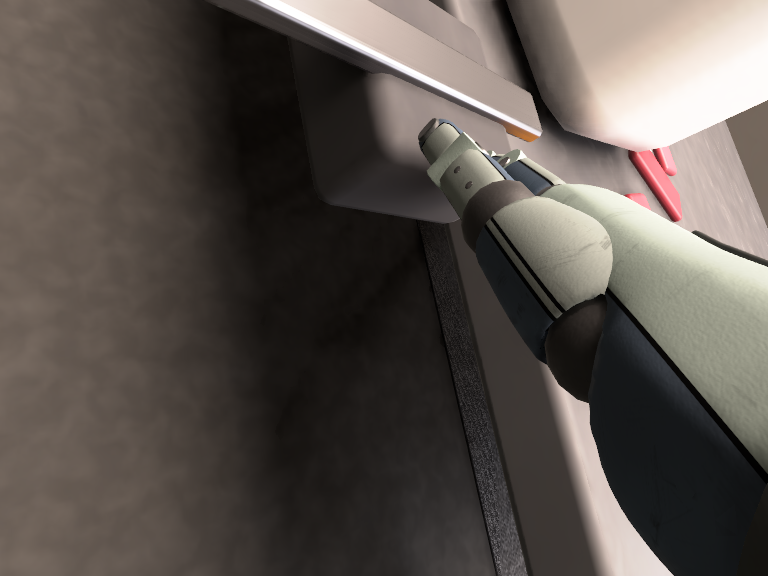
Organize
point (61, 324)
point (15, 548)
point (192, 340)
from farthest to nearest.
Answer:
point (192, 340), point (61, 324), point (15, 548)

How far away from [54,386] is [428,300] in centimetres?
90.6

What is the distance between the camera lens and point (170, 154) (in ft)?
3.170

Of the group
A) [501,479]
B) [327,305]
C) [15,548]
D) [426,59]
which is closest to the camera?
[426,59]

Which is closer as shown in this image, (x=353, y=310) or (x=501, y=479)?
(x=353, y=310)

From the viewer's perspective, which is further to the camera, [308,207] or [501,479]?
[501,479]

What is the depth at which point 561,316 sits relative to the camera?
0.082 metres

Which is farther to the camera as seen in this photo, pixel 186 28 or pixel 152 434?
pixel 186 28

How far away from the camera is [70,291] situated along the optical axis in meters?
0.776

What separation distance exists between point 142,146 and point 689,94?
0.907m

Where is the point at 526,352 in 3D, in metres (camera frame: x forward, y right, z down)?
(0.309, 0.091, 0.041)

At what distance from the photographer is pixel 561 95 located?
0.371 m

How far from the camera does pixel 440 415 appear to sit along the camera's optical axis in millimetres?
1272

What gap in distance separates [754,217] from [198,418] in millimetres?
1283

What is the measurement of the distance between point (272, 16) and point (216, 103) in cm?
105.2

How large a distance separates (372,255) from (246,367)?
47.4 centimetres

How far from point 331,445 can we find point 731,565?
1025mm

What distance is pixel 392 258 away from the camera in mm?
1327

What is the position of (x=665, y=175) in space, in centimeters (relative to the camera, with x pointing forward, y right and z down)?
(58.8, 34.0, -13.6)

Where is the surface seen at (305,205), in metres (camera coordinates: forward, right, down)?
(1.169, -0.189, -0.198)

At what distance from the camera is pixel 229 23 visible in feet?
3.860

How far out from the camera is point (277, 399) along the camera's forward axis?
96.7 centimetres

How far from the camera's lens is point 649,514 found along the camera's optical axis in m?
0.061
